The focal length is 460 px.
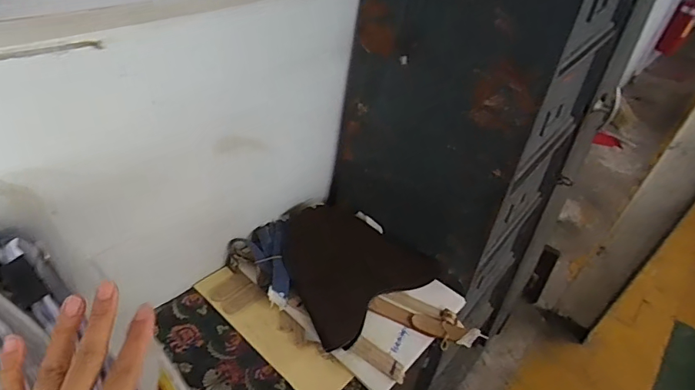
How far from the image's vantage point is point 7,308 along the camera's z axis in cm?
35.8

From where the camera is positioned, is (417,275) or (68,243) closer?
(68,243)

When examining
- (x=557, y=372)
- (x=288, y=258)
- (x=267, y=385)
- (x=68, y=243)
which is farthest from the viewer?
(x=557, y=372)

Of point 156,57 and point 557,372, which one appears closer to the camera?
point 156,57

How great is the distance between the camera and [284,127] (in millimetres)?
744

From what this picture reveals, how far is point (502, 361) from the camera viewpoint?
174.5cm

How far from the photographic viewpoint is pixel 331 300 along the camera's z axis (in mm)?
766

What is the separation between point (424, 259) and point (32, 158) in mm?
647

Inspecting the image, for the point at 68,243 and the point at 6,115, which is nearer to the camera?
the point at 6,115

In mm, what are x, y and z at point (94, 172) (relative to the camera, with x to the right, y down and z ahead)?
(-344, -31, 603)

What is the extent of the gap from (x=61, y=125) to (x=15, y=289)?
10.87 inches

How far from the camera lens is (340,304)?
2.520 feet

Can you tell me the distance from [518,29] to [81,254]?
66.4 cm

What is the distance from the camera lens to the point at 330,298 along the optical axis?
770mm

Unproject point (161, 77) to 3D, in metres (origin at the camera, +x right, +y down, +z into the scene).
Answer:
(-0.254, -0.161, 0.603)

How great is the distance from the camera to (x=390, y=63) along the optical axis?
0.722 metres

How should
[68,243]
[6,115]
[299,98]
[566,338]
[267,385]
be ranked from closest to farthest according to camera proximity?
1. [6,115]
2. [68,243]
3. [267,385]
4. [299,98]
5. [566,338]

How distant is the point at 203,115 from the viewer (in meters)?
0.644

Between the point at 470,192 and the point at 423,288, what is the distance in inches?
7.70

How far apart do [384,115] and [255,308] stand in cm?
38.8

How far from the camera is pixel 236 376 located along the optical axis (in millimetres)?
670

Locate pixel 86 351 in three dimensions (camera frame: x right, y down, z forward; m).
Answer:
(-0.161, 0.096, 0.277)

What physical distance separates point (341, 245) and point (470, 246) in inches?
9.00
